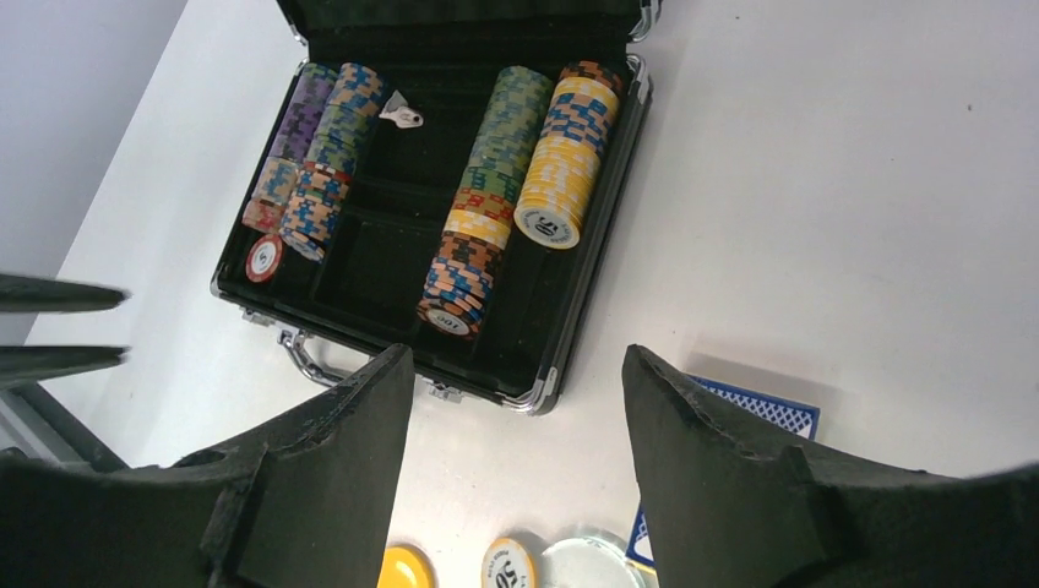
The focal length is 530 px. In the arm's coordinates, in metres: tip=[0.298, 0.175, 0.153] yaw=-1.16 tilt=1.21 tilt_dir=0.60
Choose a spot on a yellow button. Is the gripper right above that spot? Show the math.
Yellow button: at (413, 564)
Going straight down, the gripper lands at: (646, 395)
Gap right in the picture ≈ -0.142 m
Gap up in the picture ≈ -0.094 m
Picture right, in the arm's axes = (cos(yaw), sin(yaw)) = (cos(-1.16), sin(-1.16)) = (0.399, -0.917)
Picture up, in the arm's axes = (-sin(yaw), cos(yaw)) = (0.917, 0.399)
Move = gap right × picture right + gap up × picture up = -0.142 × (0.399, -0.917) + (-0.094) × (0.917, 0.399) = (-0.143, 0.093) m
New position = tip + move = (0.298, 0.175) + (-0.143, 0.093) = (0.155, 0.268) m
Length of the move = √((-0.143)² + 0.093²) = 0.171 m
Lined up (within 0.02 m)? 0.171 ≥ 0.02, so no
